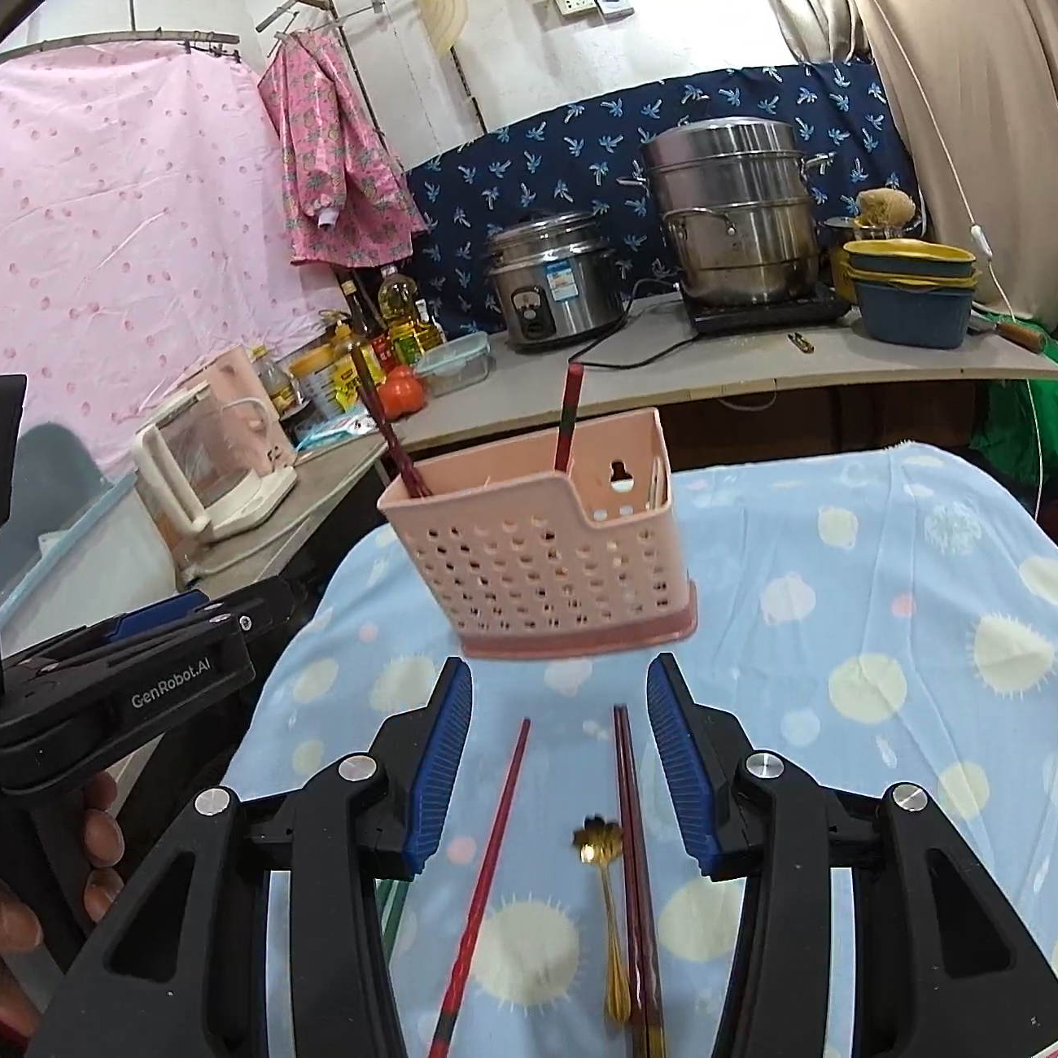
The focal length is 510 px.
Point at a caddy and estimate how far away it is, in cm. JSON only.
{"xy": [548, 554], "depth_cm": 31.3}
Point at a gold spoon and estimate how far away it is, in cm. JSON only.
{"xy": [609, 904], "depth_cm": 21.1}
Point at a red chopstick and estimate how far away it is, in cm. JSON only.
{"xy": [487, 880], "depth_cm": 23.9}
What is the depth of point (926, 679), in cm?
24.0
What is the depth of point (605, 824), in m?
0.242
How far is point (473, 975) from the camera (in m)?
0.191
